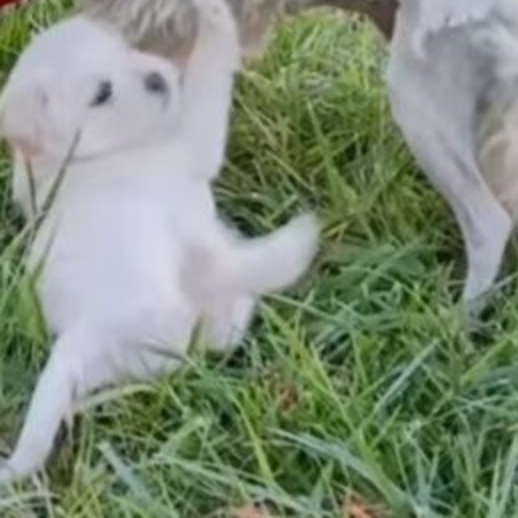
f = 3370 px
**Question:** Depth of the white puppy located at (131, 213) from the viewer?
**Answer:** Looks like 2.65 m.

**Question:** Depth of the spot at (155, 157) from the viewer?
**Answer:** Looks like 2.72 m.

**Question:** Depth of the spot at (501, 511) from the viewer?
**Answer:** Looks like 2.45 m.

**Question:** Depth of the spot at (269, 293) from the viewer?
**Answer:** Looks like 2.71 m.

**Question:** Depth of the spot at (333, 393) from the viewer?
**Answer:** Looks like 2.58 m.

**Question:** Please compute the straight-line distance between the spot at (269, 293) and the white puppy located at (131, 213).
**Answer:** Around 0.14 m.

